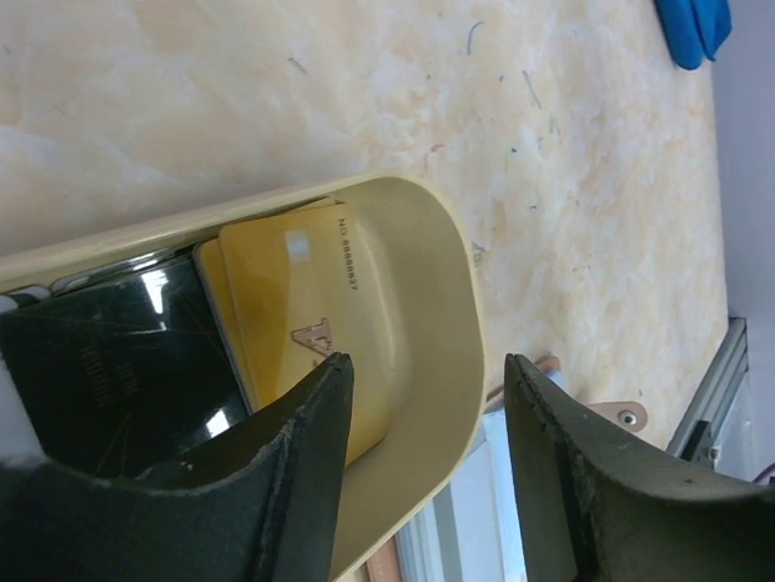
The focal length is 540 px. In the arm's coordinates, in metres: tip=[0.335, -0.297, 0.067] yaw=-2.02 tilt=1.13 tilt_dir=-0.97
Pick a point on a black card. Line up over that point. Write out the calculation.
Black card: at (121, 372)
Going straight down, the gripper lands at: (313, 356)
Gap right in the picture ≈ -0.066 m
Gap up in the picture ≈ 0.001 m
Picture right, in the arm's axes = (cos(yaw), sin(yaw)) = (cos(-2.02), sin(-2.02)) = (-0.434, -0.901)
Picture up, in the arm's axes = (-sin(yaw), cos(yaw)) = (0.901, -0.434)
Move = gap right × picture right + gap up × picture up = -0.066 × (-0.434, -0.901) + 0.001 × (0.901, -0.434) = (0.030, 0.059) m
Target = tip + move = (0.335, -0.297) + (0.030, 0.059) = (0.365, -0.238) m
Length of the move = √(0.030² + 0.059²) = 0.066 m
Lined up to begin with (within 0.02 m)? 0.066 ≥ 0.02, so no
